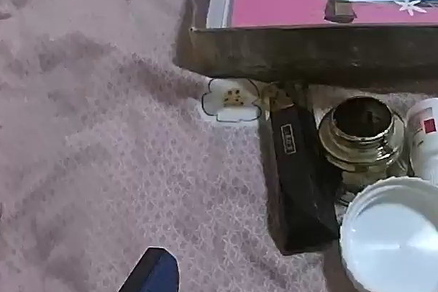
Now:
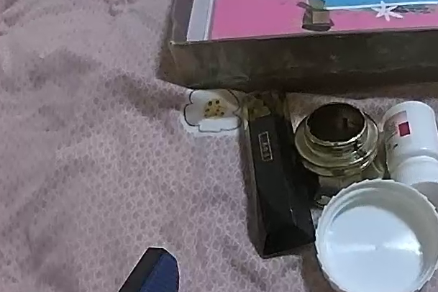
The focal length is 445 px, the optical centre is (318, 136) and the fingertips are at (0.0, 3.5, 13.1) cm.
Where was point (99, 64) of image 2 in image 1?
[113, 48]
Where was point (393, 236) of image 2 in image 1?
[418, 235]
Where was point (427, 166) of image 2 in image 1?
out of view
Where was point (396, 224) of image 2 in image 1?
[422, 223]
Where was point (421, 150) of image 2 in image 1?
out of view
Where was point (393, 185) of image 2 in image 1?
[419, 183]
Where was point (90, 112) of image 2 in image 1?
[103, 98]
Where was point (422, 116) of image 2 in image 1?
out of view
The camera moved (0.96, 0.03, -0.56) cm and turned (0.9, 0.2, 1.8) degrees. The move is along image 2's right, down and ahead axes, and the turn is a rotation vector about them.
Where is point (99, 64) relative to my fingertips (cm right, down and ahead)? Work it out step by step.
In image 1: (113, 48)
Lens distortion: too large to triangulate
Estimated depth ≈ 21.7 cm
Right of the camera ≈ -11.8 cm
Down from the camera ≈ -3.9 cm
From the fingertips = (right, down, depth) - fingertips = (-11.8, -3.9, 21.7) - (0.0, 3.5, 13.1) = (-11.8, -7.4, 8.6) cm
Is that point where the fingertips would close? no
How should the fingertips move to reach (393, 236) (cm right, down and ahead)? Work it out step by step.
In image 1: (418, 235)
Lens distortion: small
Corrected for the turn = (418, 235) rotated by (-0.9, -0.2, -1.8) degrees = (420, 239)
Shift in x = 420 - 393 = 27 px
Pixels from centre = 420 - 318 = 102 px
Depth = (focal length × move right - pixels from centre × move ahead) / shift = (445 × 0.96 - 102 × (-0.56)) / 27 = (427.2 - (-57.12)) / 27 = 484.32 / 27 = 17.9 cm
Right of the camera = (x - centre x) × depth / focal length = (393 - 318) × 17.9 / 445 = 3.0 cm
Down from the camera = (y - centre y) × depth / focal length = (236 - 136) × 17.9 / 445 = 4.0 cm
From the fingertips = (right, down, depth) - fingertips = (3.0, 4.0, 17.9) - (0.0, 3.5, 13.1) = (3.0, 0.5, 4.8) cm
Is that point where the fingertips would close? no
